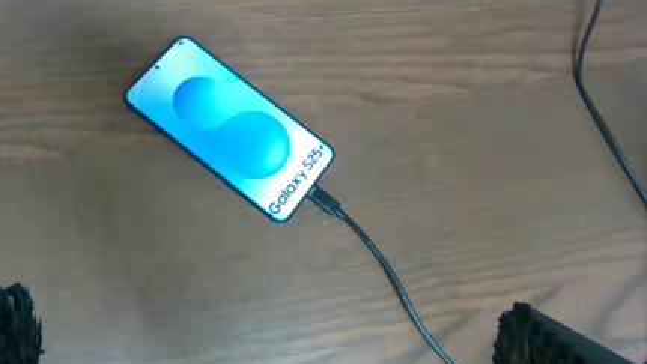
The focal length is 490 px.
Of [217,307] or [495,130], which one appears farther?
[495,130]

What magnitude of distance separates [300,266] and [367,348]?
0.247 ft

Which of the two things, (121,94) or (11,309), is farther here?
(121,94)

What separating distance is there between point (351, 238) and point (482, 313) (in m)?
0.117

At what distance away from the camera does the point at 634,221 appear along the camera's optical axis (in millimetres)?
459

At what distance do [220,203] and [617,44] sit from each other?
42.7 centimetres

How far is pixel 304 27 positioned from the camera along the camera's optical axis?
420mm

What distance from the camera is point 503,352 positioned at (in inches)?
4.07

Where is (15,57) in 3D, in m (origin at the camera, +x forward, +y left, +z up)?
(0.343, 0.234, 0.094)

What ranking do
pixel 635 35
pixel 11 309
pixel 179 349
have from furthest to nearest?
pixel 635 35, pixel 179 349, pixel 11 309

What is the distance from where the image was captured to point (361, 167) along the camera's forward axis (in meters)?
0.400

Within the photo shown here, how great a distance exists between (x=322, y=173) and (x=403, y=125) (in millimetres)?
89

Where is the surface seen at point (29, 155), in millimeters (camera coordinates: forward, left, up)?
(330, 212, 19)

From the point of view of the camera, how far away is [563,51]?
1.614 ft

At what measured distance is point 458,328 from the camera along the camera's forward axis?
0.387 m

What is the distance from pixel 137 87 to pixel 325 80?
154mm

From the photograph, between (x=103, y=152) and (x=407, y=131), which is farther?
(x=407, y=131)

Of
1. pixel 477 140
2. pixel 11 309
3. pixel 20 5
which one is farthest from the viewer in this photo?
pixel 477 140

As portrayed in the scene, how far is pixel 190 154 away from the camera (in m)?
0.360

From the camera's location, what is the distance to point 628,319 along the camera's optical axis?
0.430 metres

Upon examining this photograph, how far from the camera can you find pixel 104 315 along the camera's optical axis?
31.9 centimetres

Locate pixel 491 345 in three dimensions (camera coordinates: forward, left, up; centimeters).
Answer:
(39.1, -12.5, -12.3)

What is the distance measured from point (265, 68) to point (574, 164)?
0.935 ft
